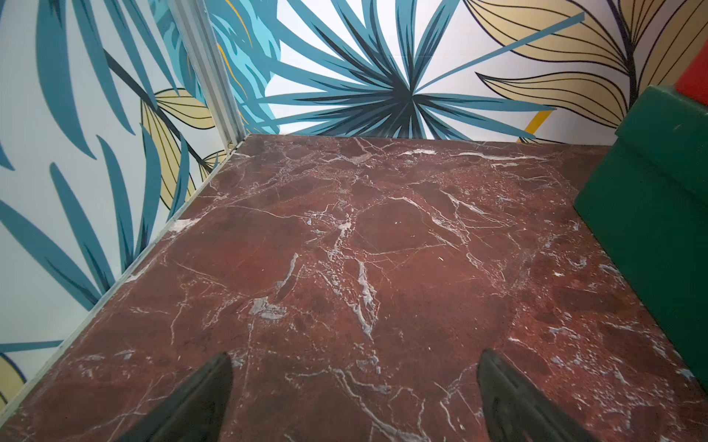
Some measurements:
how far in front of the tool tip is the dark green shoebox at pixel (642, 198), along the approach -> 128 millimeters
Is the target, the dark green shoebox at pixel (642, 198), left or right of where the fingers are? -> right
